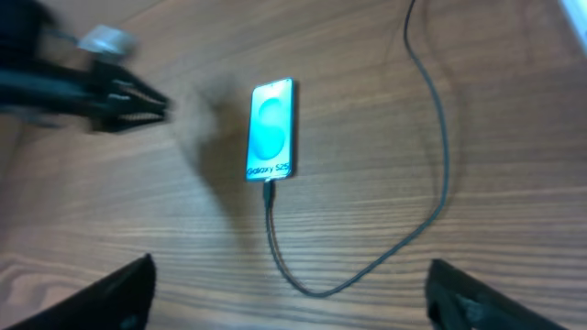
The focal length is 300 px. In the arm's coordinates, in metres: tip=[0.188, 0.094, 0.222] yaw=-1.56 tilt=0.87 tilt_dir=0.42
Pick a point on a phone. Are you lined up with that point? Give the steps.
Phone: pixel (270, 152)
Where the gripper would land if lowered vertically: (392, 273)
Offset right in the image ≈ -0.139 m
Offset up in the image ≈ 0.151 m
Image right, in the arm's axes = (cos(yaw), sin(yaw)) = (cos(-1.56), sin(-1.56)) = (0.011, -1.000)
Image up, in the arm's axes = (-sin(yaw), cos(yaw)) = (1.000, 0.011)
Move = offset right * image right + offset up * image up = -0.139 * (0.011, -1.000) + 0.151 * (1.000, 0.011) = (0.149, 0.141) m
Target = tip + move = (0.188, 0.094) + (0.149, 0.141) = (0.337, 0.235) m
Distance to move = sqrt(0.149^2 + 0.141^2) = 0.205 m
Lined up (within 0.02 m)? 0.205 >= 0.02, so no
